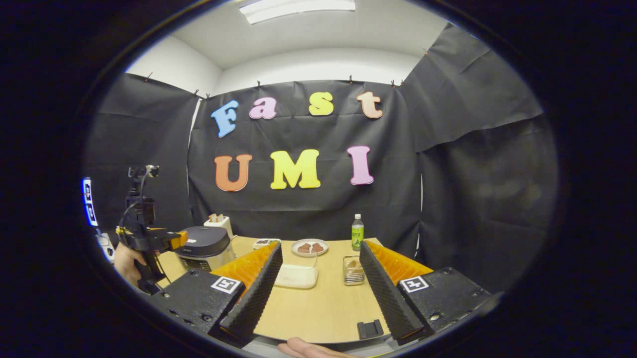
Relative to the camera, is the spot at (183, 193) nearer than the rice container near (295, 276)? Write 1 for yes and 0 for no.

0

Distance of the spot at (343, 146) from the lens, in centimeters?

115.2 cm

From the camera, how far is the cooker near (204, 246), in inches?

14.6 in

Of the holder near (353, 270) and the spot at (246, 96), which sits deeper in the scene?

The spot at (246, 96)

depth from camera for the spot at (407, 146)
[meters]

1.078 m

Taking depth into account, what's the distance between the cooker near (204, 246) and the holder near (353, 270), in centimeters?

50.6 cm

